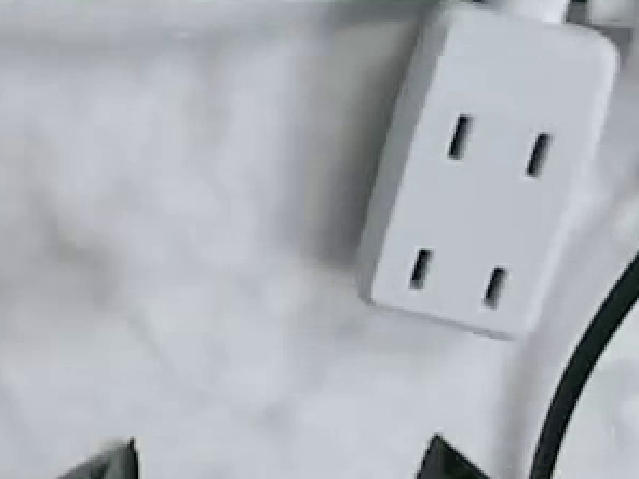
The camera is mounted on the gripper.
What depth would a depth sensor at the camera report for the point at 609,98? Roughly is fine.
16 cm
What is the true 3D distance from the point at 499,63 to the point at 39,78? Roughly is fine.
8 cm
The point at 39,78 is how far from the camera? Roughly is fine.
17 cm
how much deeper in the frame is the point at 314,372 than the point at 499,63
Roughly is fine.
3 cm
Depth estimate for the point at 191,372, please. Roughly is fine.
19 cm
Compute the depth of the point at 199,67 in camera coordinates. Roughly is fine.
17 cm
